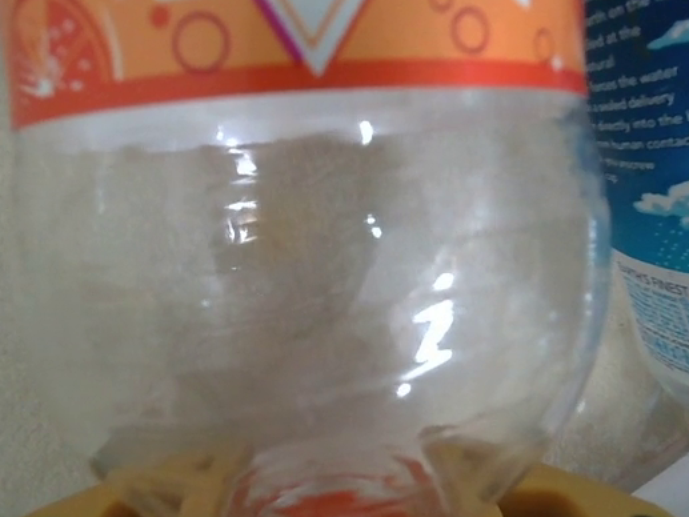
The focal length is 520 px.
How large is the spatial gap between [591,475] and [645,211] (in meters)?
0.069

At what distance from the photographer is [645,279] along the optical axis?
90 mm

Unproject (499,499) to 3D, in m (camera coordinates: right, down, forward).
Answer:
(0.021, 0.033, 0.071)

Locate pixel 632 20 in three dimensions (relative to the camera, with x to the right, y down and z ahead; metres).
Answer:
(0.038, -0.031, 0.069)

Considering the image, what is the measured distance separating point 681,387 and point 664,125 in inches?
2.15

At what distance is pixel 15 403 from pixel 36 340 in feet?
0.042

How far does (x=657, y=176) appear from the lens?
7.7 centimetres

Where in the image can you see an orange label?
[296,36]

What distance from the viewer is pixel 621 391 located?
0.118 metres

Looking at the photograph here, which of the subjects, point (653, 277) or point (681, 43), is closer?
point (681, 43)

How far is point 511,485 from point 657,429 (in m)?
0.073

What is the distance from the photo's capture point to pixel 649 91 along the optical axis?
72 mm

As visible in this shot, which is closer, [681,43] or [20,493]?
[681,43]

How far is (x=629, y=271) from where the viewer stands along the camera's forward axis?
0.094 metres

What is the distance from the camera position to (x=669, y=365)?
98mm

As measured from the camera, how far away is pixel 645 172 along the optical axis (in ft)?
0.258

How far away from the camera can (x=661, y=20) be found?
6.6 centimetres
